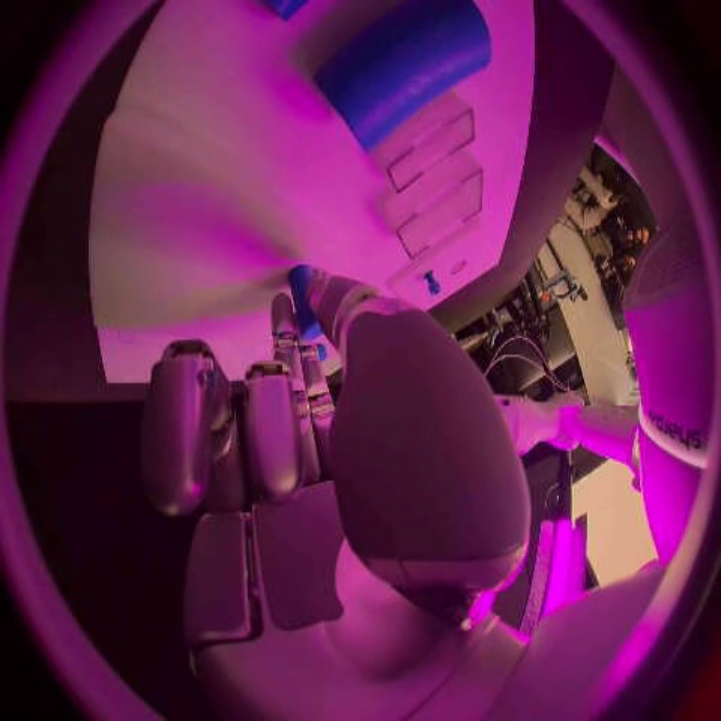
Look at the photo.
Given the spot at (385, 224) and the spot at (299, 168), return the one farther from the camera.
The spot at (385, 224) is more distant.
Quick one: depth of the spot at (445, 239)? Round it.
The camera is 0.17 metres from the spot at (445, 239).
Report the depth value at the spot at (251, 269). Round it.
0.12 metres.
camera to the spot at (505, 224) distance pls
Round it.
Its depth is about 0.19 metres.
